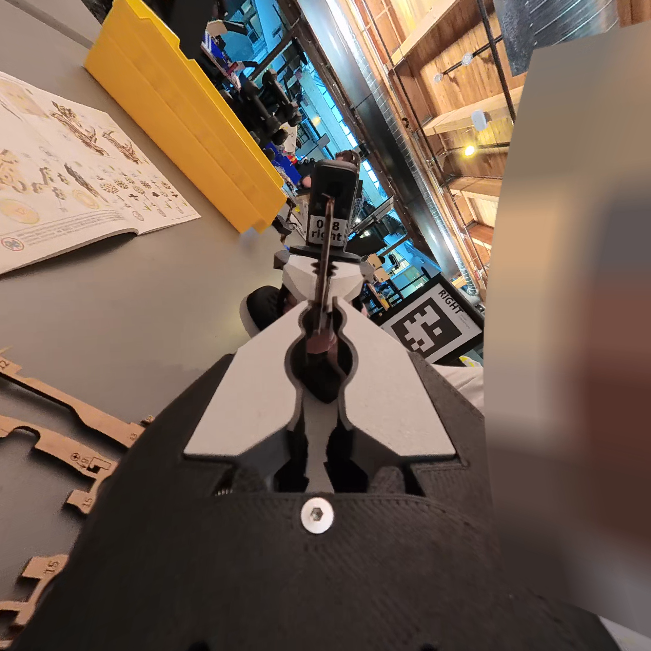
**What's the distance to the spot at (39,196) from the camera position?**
The camera is 16.0 cm from the spot at (39,196).

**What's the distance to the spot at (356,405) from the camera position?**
The camera is 7.6 cm from the spot at (356,405).

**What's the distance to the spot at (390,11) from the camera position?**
The camera is 422.8 cm from the spot at (390,11).

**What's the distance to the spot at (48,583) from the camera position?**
The camera is 9.1 cm from the spot at (48,583).

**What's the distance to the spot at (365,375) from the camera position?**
The camera is 8.6 cm from the spot at (365,375).

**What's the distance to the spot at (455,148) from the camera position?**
The camera is 488.4 cm from the spot at (455,148).

